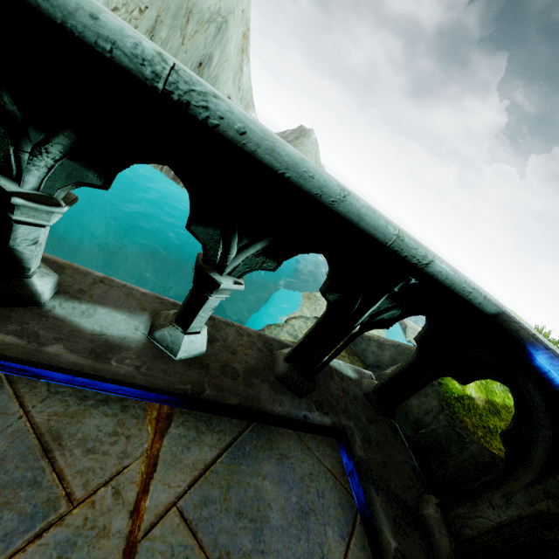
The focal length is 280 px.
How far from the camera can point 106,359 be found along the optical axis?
4.59ft

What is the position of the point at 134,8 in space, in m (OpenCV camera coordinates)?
(-8.39, -15.74, 16.22)

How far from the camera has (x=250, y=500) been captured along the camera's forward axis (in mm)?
1412

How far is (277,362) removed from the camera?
2088 mm

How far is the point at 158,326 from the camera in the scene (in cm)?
166

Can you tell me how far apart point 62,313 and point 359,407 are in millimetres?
2178

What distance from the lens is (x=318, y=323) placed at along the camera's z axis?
1.91 m

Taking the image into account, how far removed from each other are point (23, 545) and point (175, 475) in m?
0.53

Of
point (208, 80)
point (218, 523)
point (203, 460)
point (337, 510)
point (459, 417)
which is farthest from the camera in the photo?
point (208, 80)

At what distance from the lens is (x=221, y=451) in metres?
1.52

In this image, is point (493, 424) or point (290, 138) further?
point (290, 138)

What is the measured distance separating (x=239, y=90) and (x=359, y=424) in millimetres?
26830

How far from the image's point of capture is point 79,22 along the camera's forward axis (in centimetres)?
79

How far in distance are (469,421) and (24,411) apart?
288cm

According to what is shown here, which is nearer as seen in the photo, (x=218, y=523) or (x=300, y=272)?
(x=218, y=523)

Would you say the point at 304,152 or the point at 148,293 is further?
the point at 304,152

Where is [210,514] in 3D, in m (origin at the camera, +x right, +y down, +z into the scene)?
(-0.32, 1.07, 1.27)

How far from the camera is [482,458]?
209 centimetres

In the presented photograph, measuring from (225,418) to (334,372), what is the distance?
3.77 feet

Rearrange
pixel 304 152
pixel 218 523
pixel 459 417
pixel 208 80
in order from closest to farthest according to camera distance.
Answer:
pixel 218 523 < pixel 459 417 < pixel 208 80 < pixel 304 152

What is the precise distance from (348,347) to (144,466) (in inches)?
235

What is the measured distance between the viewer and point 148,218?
18.7m

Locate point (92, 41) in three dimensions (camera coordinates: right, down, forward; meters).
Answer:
(-0.55, -0.70, 0.82)
